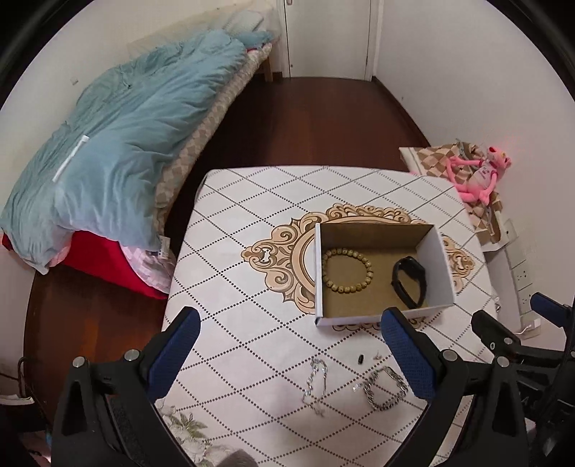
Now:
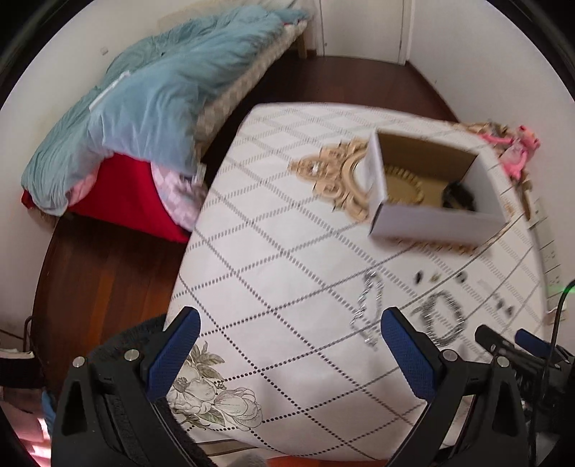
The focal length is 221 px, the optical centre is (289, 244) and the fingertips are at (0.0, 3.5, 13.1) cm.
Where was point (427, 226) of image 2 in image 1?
[369, 318]
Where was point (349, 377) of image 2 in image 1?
[304, 436]
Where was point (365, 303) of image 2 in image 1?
[312, 383]
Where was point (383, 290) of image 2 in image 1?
[328, 372]
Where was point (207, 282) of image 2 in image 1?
[184, 367]
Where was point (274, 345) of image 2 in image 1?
[243, 415]
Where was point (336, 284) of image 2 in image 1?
[287, 369]
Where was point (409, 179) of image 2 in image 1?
[358, 258]
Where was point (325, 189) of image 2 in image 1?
[276, 278]
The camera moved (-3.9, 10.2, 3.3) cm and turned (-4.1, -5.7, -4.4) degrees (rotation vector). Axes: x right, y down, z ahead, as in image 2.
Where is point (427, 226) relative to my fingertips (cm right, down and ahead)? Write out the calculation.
Same point in image 1: (369, 318)
Lens distortion: too large to triangulate
Depth ≈ 21.1 cm
Right of the camera ≈ 15.3 cm
Down from the camera ≈ -1.9 cm
From the fingertips = (right, down, depth) - fingertips = (15.3, -1.9, 21.1) - (0.0, 3.5, 13.1) = (15.3, -5.4, 8.0) cm
Between the fingers? no
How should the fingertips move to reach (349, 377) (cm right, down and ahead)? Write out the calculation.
Same point in image 1: (304, 436)
Lens distortion: too large to triangulate
Depth ≈ 18.8 cm
Right of the camera ≈ 6.1 cm
Down from the camera ≈ 13.5 cm
From the fingertips = (right, down, depth) - fingertips = (6.1, 13.5, 18.8) - (0.0, 3.5, 13.1) = (6.1, 10.0, 5.7) cm
Between the fingers? no
